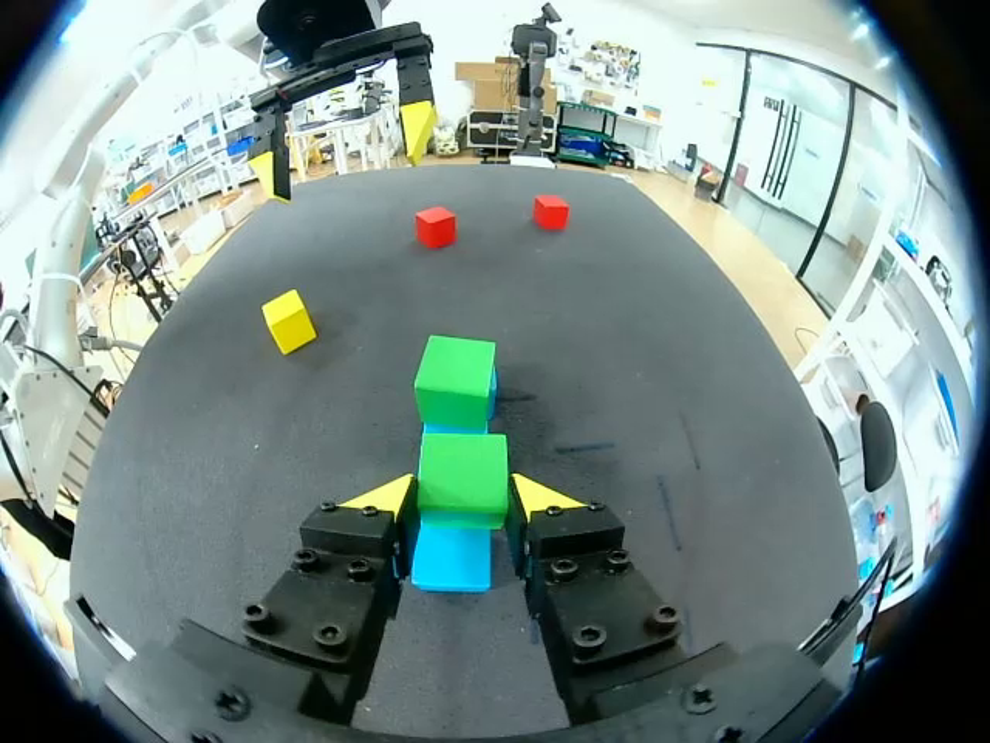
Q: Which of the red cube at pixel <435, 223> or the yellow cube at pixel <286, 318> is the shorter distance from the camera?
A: yellow cube
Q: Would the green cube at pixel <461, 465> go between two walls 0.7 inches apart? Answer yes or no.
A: No
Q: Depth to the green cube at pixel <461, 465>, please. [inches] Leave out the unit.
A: 4.0
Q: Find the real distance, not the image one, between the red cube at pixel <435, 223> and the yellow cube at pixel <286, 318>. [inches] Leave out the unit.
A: 6.4
